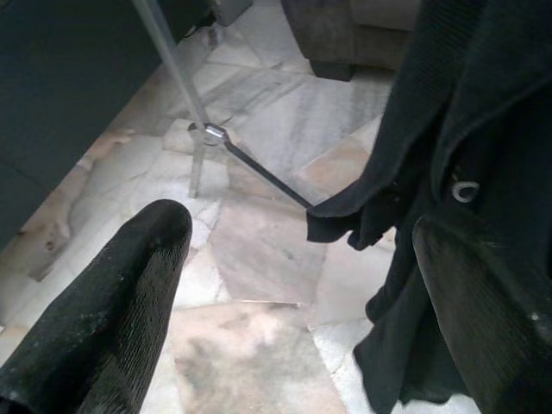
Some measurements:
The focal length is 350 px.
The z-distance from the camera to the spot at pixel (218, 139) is 63.2cm.
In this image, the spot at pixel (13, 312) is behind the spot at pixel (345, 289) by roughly 14.1cm.
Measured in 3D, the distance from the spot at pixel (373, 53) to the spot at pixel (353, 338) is 67.3cm.
